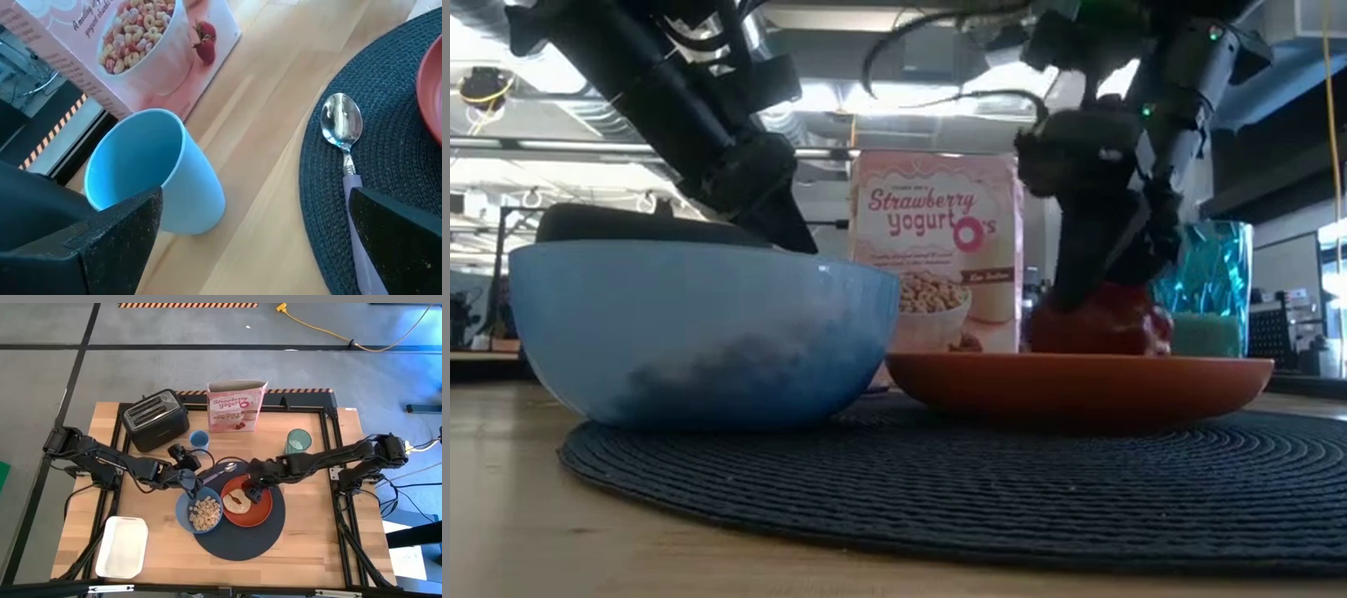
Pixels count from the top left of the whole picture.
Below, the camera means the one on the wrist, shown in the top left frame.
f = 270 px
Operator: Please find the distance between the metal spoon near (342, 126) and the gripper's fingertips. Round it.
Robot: Roughly 6 inches.
